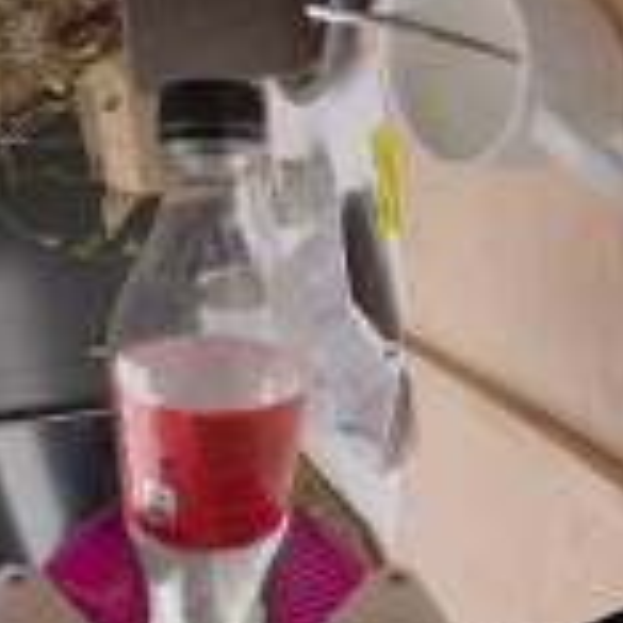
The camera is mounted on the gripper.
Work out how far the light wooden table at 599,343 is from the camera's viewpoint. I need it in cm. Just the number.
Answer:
19.7
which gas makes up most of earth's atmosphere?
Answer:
nitrogen
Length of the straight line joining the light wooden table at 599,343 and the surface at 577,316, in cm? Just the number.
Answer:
1.9
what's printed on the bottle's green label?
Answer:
the label is red, not green
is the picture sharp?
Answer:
no, it's pretty blurry and looks low resolution.
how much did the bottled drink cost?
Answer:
i can't tell the price from a photo.
